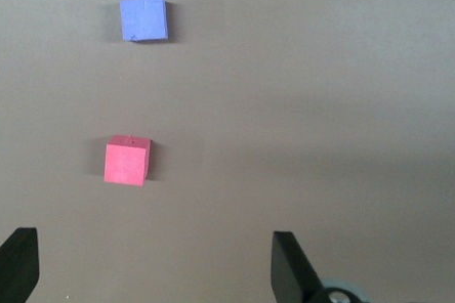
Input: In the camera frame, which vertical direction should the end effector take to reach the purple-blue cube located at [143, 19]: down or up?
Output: Up
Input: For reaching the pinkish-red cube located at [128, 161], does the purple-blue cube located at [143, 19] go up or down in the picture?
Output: Down
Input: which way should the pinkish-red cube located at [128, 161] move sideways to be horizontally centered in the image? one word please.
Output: Right
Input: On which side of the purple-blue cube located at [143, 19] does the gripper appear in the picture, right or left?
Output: Right
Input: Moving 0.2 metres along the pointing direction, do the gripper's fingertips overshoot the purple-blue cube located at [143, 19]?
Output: No
